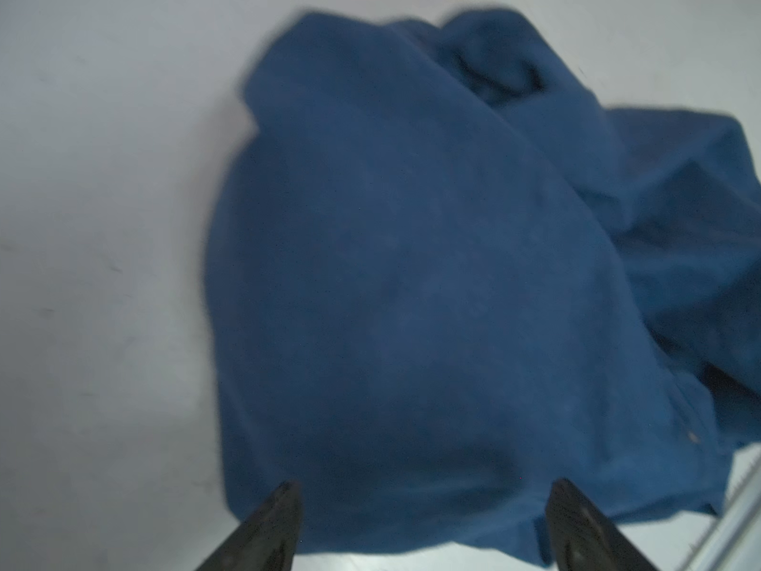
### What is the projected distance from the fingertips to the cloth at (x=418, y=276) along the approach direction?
39 mm.

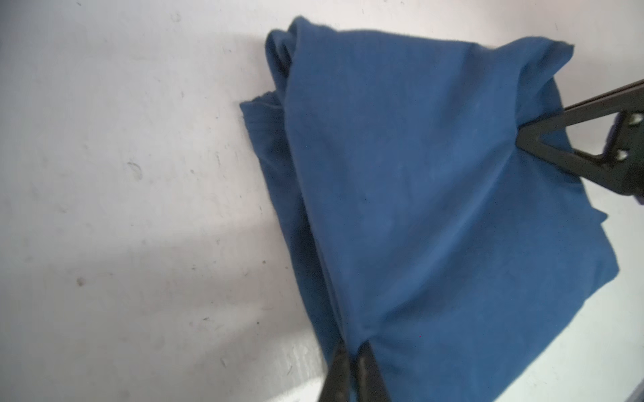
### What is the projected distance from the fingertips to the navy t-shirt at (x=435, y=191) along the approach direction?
49 mm.

